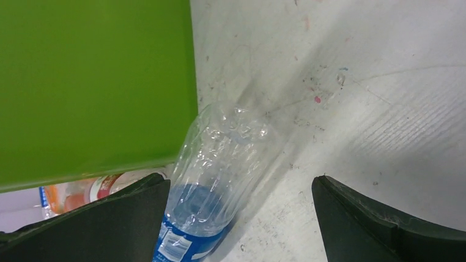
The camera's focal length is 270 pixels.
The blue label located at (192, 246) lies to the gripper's left.
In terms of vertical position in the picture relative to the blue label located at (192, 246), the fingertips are further up.
